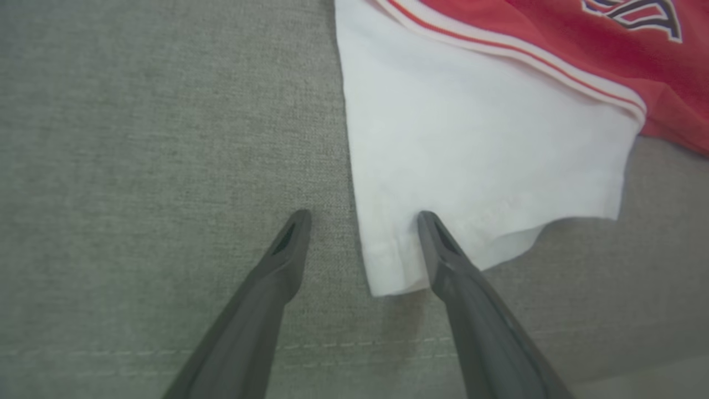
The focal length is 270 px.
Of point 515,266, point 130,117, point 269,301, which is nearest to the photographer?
point 269,301

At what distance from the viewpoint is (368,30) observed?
0.382 ft

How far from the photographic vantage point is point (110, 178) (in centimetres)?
8.8

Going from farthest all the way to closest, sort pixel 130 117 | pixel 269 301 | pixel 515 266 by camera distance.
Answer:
pixel 515 266 → pixel 130 117 → pixel 269 301

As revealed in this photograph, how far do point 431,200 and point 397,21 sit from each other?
8.1 centimetres

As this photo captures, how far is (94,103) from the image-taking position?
0.293 feet

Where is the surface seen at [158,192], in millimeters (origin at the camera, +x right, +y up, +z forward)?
(-67, 0, 92)

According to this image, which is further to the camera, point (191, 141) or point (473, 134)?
point (473, 134)

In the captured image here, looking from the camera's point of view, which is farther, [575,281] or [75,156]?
[575,281]

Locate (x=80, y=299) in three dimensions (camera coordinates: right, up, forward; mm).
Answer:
(-88, -35, 82)

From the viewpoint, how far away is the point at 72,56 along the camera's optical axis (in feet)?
0.286

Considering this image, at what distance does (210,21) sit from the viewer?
101 millimetres

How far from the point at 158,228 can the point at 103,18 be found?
8.0 cm

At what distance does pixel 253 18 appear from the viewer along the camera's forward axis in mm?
106

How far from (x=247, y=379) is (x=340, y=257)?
5.3 cm

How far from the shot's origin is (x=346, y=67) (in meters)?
0.114

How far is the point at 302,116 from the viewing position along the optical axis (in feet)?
0.355

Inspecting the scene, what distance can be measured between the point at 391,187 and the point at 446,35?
0.242 ft

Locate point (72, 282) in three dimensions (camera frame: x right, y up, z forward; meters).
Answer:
(-0.090, -0.029, 0.082)

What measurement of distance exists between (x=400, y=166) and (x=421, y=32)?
0.063 meters

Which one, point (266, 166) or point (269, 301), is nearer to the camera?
point (269, 301)

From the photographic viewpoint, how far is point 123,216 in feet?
0.289

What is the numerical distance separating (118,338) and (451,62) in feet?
0.535
